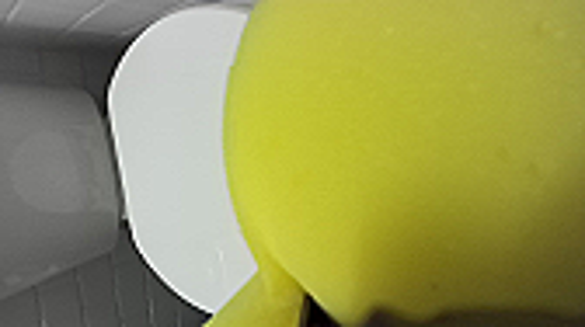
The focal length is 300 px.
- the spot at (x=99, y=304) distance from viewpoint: 0.783 metres
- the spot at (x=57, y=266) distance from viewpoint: 0.561 metres
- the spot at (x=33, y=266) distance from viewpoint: 0.523 metres
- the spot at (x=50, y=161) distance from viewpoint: 0.527 metres
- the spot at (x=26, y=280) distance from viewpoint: 0.526 metres
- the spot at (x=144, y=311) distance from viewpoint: 0.872 metres
